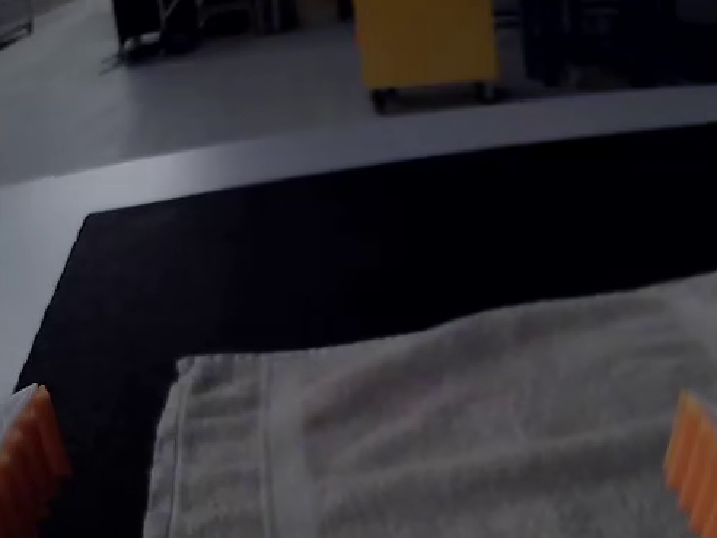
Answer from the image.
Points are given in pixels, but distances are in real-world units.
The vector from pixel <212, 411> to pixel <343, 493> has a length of 12.2 centimeters.
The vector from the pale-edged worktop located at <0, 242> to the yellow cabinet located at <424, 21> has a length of 316.5 centimeters.
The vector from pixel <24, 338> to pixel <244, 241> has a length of 23.1 centimeters.
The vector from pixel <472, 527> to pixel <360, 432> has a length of 10.5 centimeters.
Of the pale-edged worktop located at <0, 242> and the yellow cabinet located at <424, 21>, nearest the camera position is the pale-edged worktop.
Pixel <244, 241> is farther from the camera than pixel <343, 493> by 34.0 centimeters.
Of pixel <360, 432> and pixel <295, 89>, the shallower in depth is pixel <360, 432>.
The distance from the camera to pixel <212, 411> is 49.3 centimeters.
